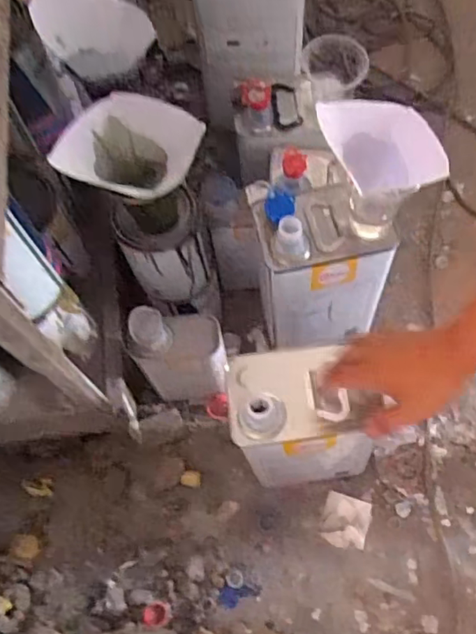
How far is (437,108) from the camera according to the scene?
43.59 inches

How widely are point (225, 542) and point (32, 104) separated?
597 millimetres

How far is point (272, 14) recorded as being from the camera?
86.4 cm

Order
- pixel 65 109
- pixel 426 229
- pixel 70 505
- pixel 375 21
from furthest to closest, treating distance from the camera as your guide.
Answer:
pixel 375 21 → pixel 426 229 → pixel 70 505 → pixel 65 109

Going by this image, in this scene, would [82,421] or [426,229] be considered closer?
[82,421]

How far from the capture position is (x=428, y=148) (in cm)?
59.7

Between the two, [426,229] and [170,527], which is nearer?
[170,527]

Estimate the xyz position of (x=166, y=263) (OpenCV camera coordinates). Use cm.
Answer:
(-8.1, -5.7, 70.5)

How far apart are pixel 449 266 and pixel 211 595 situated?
65.6 cm

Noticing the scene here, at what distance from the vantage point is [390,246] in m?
0.652

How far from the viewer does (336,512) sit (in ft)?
2.387

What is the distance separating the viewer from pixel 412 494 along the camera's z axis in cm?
73.9

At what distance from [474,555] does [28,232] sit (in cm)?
68.8

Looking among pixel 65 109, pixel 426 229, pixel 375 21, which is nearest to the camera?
pixel 65 109

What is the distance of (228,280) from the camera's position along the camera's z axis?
3.017ft

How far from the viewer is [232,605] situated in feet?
2.298

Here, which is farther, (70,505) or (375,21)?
(375,21)

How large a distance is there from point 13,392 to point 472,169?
904 mm

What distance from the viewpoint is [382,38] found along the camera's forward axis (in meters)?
1.260

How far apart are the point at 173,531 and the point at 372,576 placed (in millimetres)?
289

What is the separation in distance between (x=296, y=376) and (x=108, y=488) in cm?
37.0

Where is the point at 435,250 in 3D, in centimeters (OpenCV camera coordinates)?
(34.9, -10.8, 93.4)

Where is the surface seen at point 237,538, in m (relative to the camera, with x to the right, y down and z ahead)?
(0.003, 0.322, 0.747)
